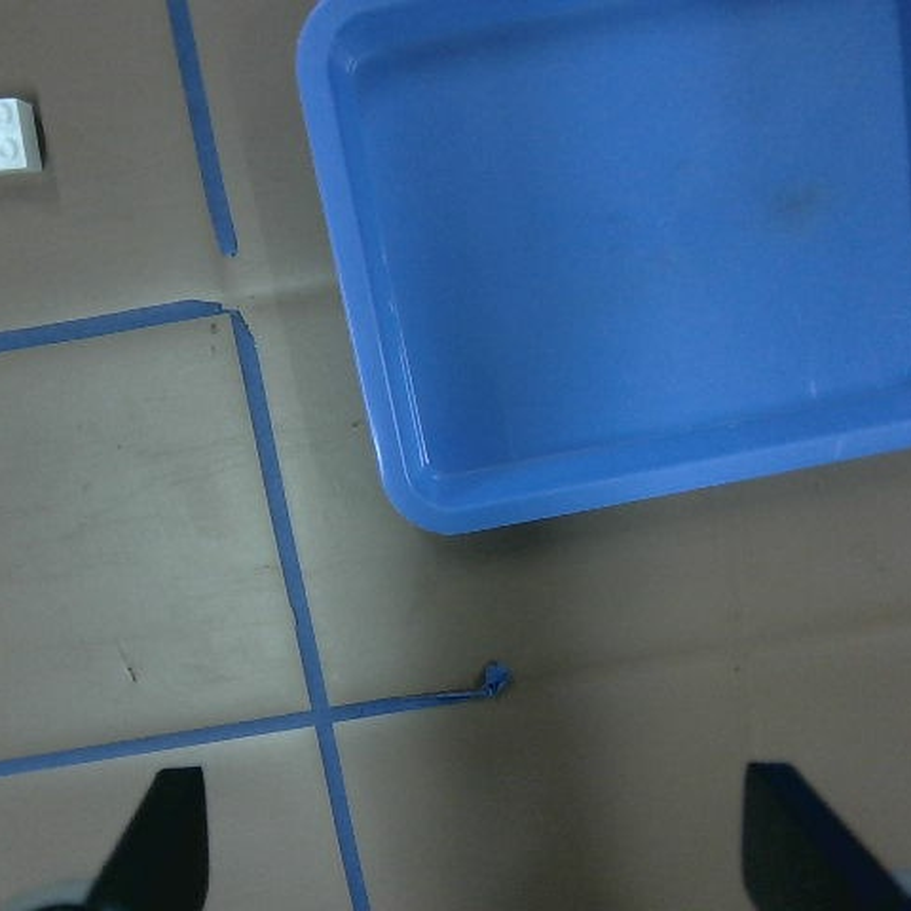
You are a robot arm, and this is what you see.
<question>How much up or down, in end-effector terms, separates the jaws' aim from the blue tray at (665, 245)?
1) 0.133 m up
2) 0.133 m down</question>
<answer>1) 0.133 m up</answer>
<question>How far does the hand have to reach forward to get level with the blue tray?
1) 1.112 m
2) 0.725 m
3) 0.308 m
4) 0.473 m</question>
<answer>3) 0.308 m</answer>
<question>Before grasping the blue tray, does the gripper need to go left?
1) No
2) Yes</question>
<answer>1) No</answer>
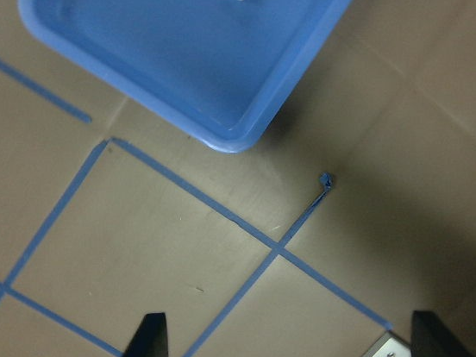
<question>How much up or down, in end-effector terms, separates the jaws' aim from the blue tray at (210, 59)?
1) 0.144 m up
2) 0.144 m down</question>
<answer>1) 0.144 m up</answer>
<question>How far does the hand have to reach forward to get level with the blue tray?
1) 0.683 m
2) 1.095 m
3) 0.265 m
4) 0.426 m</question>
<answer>3) 0.265 m</answer>
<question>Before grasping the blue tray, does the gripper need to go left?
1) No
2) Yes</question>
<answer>2) Yes</answer>
